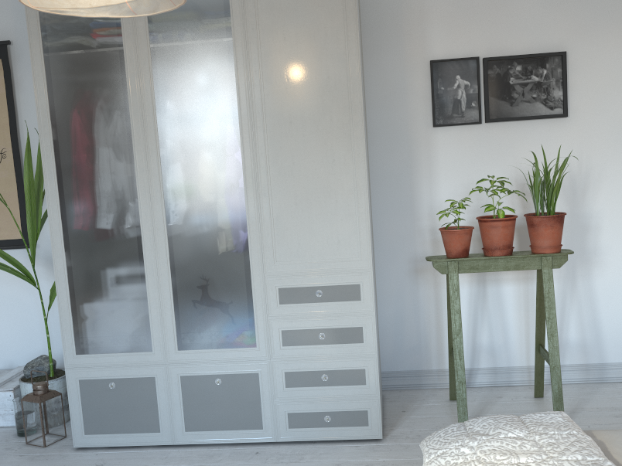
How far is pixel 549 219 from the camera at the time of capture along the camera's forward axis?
10.0 feet

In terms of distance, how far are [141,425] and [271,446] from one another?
0.61 m

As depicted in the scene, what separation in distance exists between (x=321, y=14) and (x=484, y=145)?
1208 mm

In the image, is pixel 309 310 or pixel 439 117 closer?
pixel 309 310

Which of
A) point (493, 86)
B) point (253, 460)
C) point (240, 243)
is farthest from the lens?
point (240, 243)

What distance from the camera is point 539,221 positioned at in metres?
3.08

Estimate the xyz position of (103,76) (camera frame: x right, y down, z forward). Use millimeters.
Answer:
(-1822, -1371, 6070)

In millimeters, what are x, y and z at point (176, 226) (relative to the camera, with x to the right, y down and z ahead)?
(-1070, -55, 5494)

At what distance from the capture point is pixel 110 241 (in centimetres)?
593

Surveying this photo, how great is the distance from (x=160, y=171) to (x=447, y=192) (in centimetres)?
151

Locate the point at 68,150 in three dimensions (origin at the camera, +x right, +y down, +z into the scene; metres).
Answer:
(-2.11, -0.72, 6.02)

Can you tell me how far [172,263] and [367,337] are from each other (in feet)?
10.6

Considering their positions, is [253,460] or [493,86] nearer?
[253,460]

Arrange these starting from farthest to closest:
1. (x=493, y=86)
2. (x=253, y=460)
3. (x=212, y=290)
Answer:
1. (x=212, y=290)
2. (x=493, y=86)
3. (x=253, y=460)

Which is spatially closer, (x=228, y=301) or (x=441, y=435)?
(x=441, y=435)

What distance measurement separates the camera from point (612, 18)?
3.46 meters

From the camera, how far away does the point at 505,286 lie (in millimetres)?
3652

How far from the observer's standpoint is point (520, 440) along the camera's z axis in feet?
5.03

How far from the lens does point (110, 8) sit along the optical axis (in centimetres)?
148

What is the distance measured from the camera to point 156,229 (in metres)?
3.04

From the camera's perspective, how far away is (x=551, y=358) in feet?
10.1

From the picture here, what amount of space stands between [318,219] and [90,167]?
347 cm

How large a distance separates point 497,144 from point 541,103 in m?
0.30
